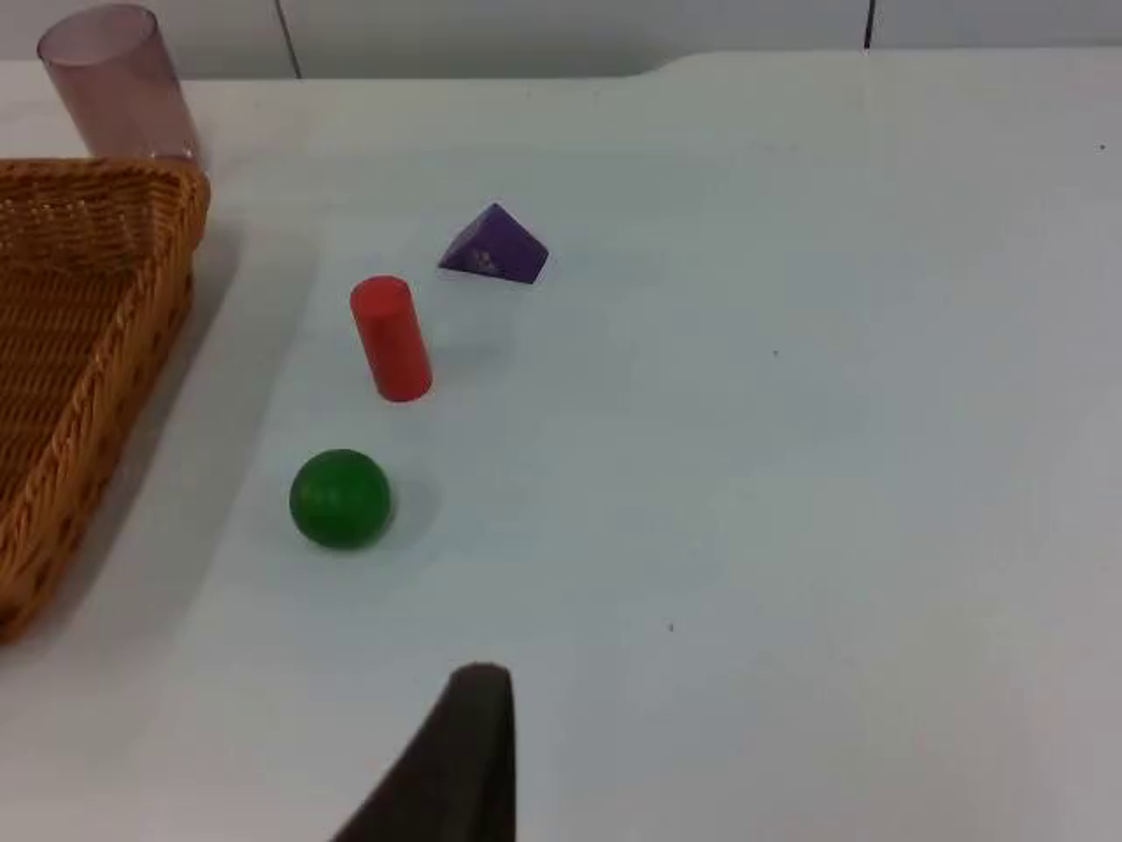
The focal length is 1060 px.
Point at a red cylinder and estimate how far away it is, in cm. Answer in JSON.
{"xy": [383, 311], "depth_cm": 50.0}
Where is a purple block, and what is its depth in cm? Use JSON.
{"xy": [493, 246], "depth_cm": 58.4}
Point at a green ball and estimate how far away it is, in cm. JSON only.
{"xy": [340, 492], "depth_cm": 46.6}
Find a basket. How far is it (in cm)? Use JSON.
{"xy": [99, 235], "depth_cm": 60.4}
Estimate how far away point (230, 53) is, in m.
0.790
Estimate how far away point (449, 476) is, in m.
0.510
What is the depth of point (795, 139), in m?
0.661
